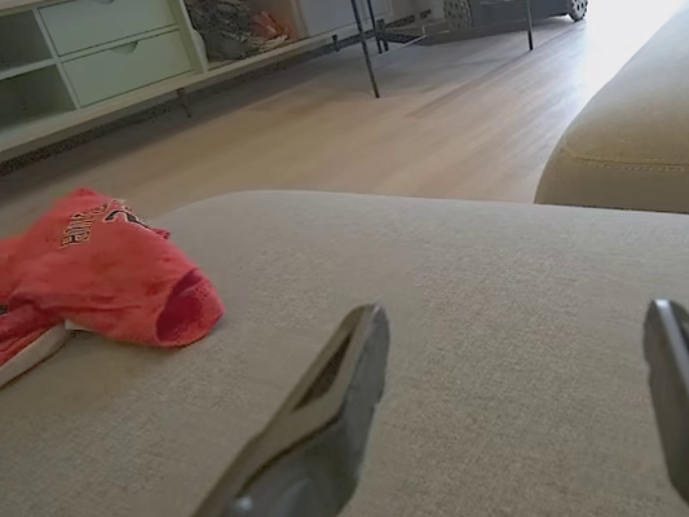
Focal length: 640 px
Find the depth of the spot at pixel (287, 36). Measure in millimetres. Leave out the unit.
2498
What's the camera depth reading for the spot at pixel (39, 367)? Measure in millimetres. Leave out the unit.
360
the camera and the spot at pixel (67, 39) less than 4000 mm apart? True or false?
true
